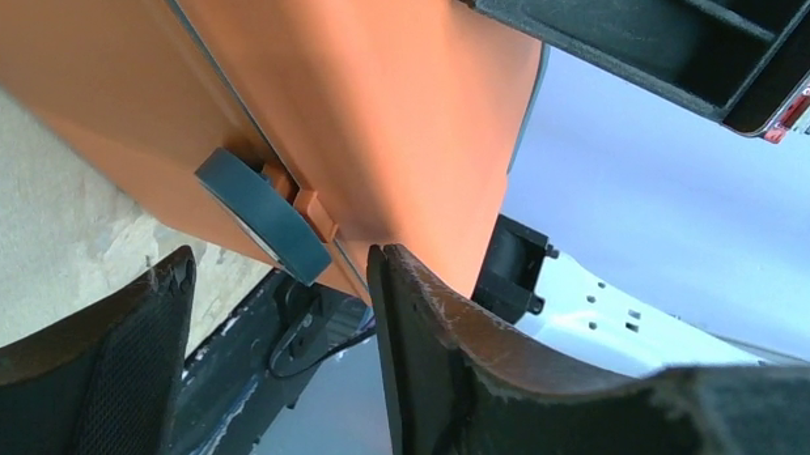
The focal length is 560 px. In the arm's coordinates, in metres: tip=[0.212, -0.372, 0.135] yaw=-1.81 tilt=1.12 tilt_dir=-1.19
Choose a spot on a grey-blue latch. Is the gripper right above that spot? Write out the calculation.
Grey-blue latch: pixel (264, 217)
Where the gripper would land: (6, 178)
Error right in the picture: about -0.015 m (measured in the arm's xy plane; from this camera angle, the point appears right of the landing spot)
Error up in the picture: about 0.017 m (measured in the arm's xy plane; from this camera angle, the point appears below the landing spot)
Picture right, in the arm's axes = (cos(yaw), sin(yaw)) = (cos(-1.81), sin(-1.81)) = (-0.237, -0.972)
Picture up, in the arm's axes = (-sin(yaw), cos(yaw)) = (0.972, -0.237)
Move = error right * picture right + error up * picture up = -0.015 * (-0.237, -0.972) + 0.017 * (0.972, -0.237) = (0.020, 0.011) m
Target = tip + move = (0.212, -0.372) + (0.020, 0.011) = (0.232, -0.361) m
Distance to move = sqrt(0.020^2 + 0.011^2) = 0.023 m
Lined up (within 0.02 m)? 0.023 >= 0.02, so no
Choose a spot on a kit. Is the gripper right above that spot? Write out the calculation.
Kit: pixel (283, 15)
Where the gripper would land: (6, 178)
Error right in the picture: about -0.037 m (measured in the arm's xy plane; from this camera angle, the point appears right of the landing spot)
Error up in the picture: about 0.063 m
Picture right, in the arm's axes = (cos(yaw), sin(yaw)) = (cos(-1.81), sin(-1.81)) = (-0.237, -0.972)
Picture up, in the arm's axes = (-sin(yaw), cos(yaw)) = (0.972, -0.237)
Move = error right * picture right + error up * picture up = -0.037 * (-0.237, -0.972) + 0.063 * (0.972, -0.237) = (0.070, 0.021) m
Target = tip + move = (0.212, -0.372) + (0.070, 0.021) = (0.282, -0.351) m
Distance to move = sqrt(0.070^2 + 0.021^2) = 0.073 m
Lined up (within 0.02 m)? 0.073 >= 0.02, so no
